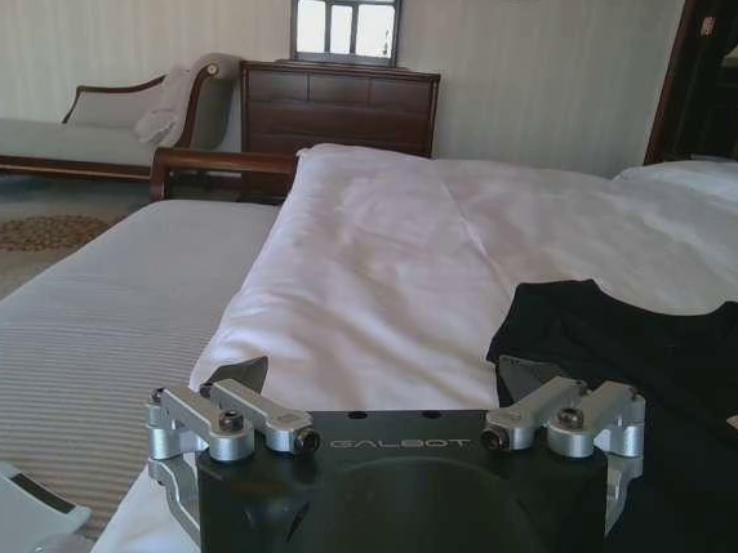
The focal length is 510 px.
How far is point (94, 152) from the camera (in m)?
2.758
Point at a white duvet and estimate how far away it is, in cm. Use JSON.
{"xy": [373, 298], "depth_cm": 55.3}
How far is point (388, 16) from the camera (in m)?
3.164
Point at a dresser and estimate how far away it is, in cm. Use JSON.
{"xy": [301, 105], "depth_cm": 290.5}
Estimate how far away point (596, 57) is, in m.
3.271
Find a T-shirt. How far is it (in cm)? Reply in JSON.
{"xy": [697, 369], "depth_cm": 45.3}
